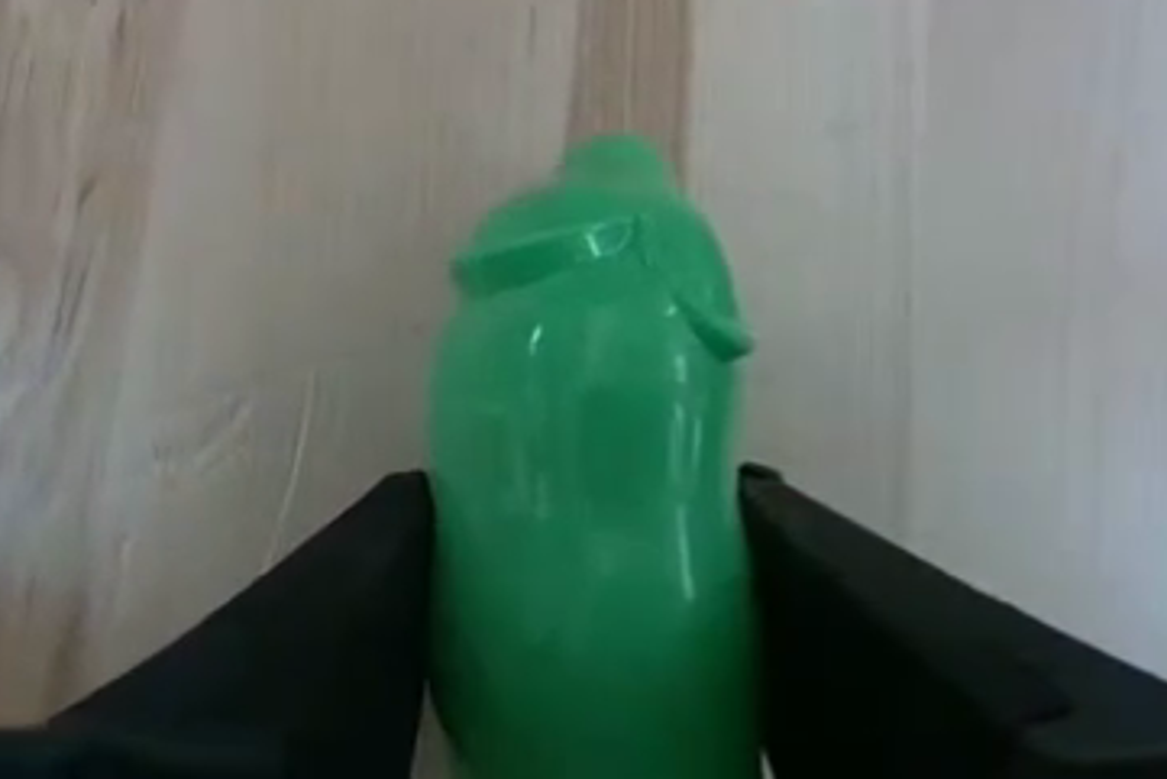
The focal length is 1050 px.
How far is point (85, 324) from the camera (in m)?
0.103
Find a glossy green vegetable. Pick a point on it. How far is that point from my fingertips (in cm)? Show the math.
Where the fingertips would meet: pixel (569, 523), depth ≈ 11.0 cm
Glossy green vegetable: pixel (596, 690), depth ≈ 7.9 cm
Ahead = object depth - fingertip depth = 7.9 - 11.0 = -3.1 cm
Right of the fingertips ≈ -0.1 cm
Down from the fingertips ≈ 0.7 cm
Straight-line distance = sqrt(ahead^2 + right^2 + down^2) = sqrt((-3.1)^2 + (-0.1)^2 + 0.7^2) = 3.2 cm
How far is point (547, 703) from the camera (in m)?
0.080
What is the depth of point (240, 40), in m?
0.108
